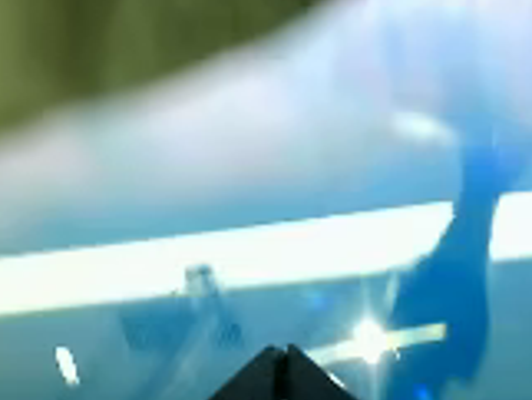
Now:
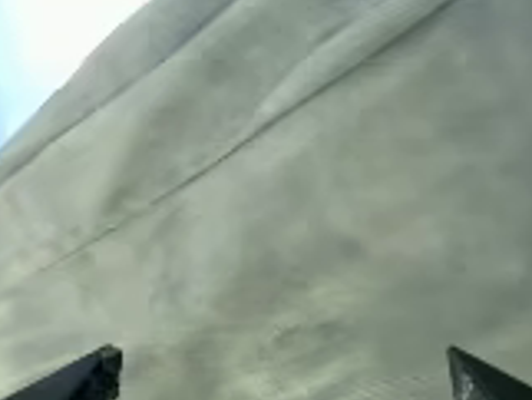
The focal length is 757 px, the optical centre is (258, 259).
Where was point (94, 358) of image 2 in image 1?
on the gripper
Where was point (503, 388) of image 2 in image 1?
on the gripper
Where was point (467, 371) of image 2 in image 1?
on the gripper
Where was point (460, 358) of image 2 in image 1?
on the gripper
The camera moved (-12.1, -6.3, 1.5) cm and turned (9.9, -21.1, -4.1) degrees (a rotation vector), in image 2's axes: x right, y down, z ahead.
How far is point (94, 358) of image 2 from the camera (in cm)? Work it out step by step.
In image 1: it moves with the camera, so can't triangulate
Estimated depth ≈ 15.8 cm
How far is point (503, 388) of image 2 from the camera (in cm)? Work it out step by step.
In image 1: it moves with the camera, so can't triangulate
Estimated depth ≈ 14.2 cm
